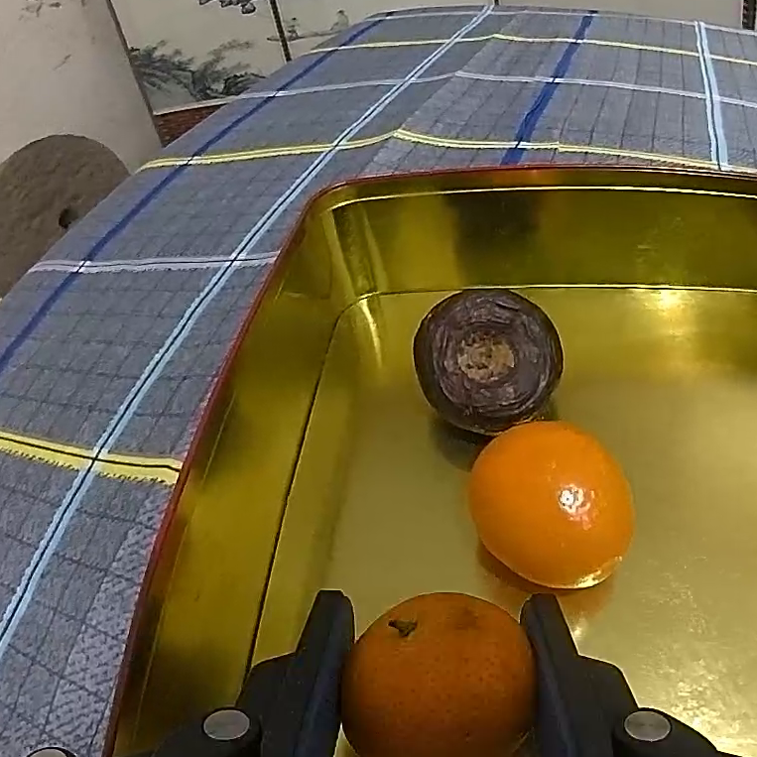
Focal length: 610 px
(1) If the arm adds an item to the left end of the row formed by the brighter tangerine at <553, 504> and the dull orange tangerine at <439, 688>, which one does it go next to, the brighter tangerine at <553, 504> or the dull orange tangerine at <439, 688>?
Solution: the dull orange tangerine
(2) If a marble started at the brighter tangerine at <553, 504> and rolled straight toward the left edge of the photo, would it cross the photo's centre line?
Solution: yes
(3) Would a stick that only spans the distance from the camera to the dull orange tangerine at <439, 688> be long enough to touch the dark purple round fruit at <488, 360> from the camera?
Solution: no
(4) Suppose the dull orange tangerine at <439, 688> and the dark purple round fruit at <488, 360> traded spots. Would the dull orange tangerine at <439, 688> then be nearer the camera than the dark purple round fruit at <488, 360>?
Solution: no
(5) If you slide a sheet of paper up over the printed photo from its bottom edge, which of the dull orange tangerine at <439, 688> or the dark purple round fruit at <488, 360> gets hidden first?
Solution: the dull orange tangerine
